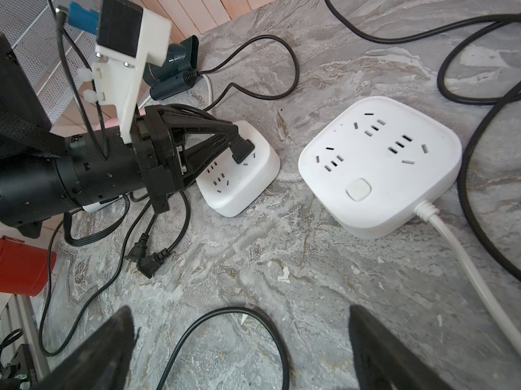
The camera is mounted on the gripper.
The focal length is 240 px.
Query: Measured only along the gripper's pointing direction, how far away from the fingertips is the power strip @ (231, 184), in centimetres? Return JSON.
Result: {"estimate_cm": 17.6}
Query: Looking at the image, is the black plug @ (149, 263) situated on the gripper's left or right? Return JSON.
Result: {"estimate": "left"}
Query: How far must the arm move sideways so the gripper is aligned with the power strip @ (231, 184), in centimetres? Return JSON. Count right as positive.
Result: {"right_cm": -1.4}
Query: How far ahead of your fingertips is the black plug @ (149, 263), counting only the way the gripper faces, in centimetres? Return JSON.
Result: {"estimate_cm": 17.0}
